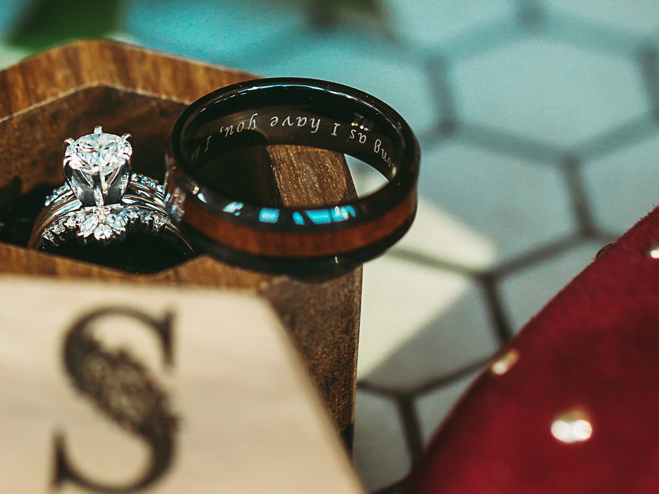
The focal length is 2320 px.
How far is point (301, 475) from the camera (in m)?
0.20
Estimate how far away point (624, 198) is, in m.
0.32
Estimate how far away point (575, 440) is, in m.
0.21
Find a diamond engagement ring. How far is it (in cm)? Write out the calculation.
Location: (100, 194)
Opposite edges: (30, 230), (148, 175)
Size in the image = sqrt((148 - 30)^2 + (230 - 175)^2) = 130 px
Actual size ≈ 1.3 cm
Distance = focal length * actual size / size in the image = 2320 * 1.3 / 130 = 23.2 cm
